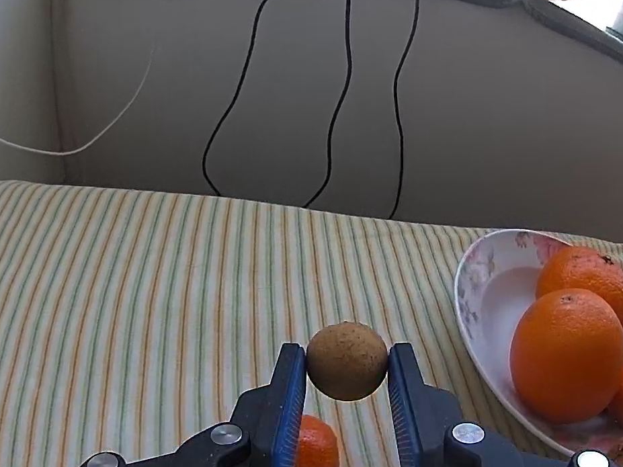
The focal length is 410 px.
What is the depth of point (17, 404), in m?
0.14
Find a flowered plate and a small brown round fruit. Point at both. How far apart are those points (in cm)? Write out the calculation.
Flowered plate: at (498, 271), depth ≈ 25.7 cm
Small brown round fruit: at (345, 355), depth ≈ 11.2 cm
Offset across the image ≈ 10.1 cm
Depth offset = 25.7 - 11.2 = 14.5 cm
Distance = √(offset across the image² + depth offset²) = √(10.1² + 14.5²) = 17.7 cm
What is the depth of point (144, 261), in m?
0.22
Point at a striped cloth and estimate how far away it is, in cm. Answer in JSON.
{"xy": [54, 325], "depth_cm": 17.1}
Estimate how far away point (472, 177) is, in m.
0.49
